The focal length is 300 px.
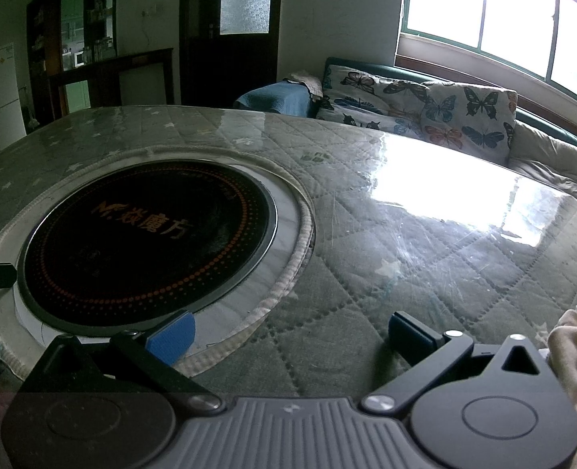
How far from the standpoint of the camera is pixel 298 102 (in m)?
1.36

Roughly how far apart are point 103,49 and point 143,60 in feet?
2.12

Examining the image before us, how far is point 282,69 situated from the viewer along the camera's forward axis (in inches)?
71.97

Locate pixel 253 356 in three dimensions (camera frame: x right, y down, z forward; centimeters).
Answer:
(-1.8, 6.1, 14.0)

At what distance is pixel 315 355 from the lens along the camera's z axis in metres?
0.14

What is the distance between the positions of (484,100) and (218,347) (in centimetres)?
179.5

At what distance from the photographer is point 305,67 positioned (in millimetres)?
1774

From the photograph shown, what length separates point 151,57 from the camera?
1.86m

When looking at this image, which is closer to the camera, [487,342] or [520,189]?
[487,342]

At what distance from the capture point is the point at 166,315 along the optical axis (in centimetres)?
16.0

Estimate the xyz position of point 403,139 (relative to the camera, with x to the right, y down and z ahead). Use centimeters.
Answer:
(18.4, -15.3, 43.5)

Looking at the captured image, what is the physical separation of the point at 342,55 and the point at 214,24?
1.21 m

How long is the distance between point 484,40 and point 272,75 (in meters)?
1.82

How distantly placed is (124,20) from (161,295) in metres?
3.03

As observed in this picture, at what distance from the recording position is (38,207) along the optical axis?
244mm

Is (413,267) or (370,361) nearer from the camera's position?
(370,361)

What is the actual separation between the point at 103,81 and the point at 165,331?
310.6 cm

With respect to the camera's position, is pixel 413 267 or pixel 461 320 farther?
pixel 413 267

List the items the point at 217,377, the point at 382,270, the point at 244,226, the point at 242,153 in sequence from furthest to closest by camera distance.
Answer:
the point at 242,153, the point at 244,226, the point at 382,270, the point at 217,377

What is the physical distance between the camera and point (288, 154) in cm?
34.4

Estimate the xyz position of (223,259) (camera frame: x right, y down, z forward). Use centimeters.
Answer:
(-4.5, 1.7, 20.2)

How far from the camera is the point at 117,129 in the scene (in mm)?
437

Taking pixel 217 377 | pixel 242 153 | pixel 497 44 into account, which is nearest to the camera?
pixel 217 377
